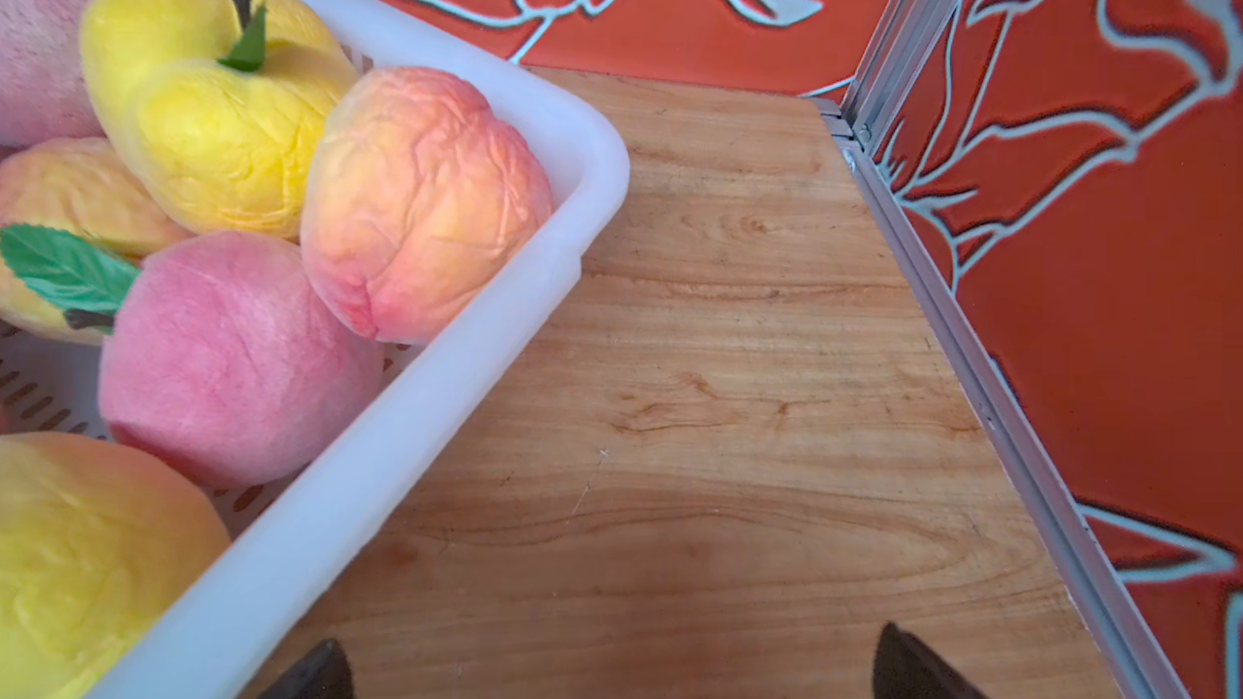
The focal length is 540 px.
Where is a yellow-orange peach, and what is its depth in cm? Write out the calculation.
Location: (430, 189)
Endpoints: (318, 293), (491, 109)
Size in the image = sqrt((491 - 318)^2 + (293 - 109)^2) = 253 px
True size: about 6.7 cm
Depth = focal length * true size / size in the image = 540 * 6.7 / 253 = 14.3 cm
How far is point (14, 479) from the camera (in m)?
0.11
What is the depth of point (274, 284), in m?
0.15
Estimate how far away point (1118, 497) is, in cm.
27.8
